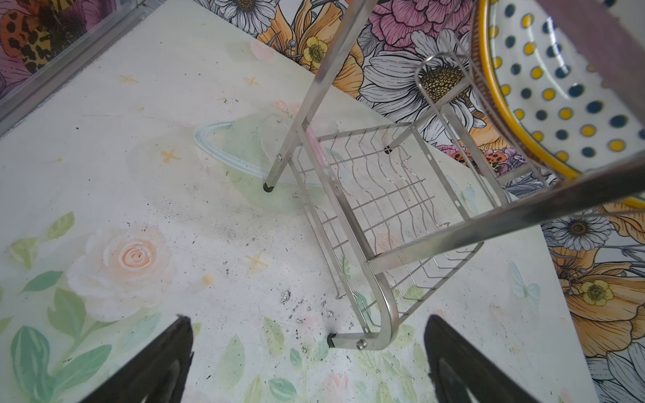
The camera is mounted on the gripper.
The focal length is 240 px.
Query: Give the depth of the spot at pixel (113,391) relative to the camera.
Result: 2.3in
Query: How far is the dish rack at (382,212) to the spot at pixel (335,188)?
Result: 10.2in
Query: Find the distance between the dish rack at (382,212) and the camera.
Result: 18.5in
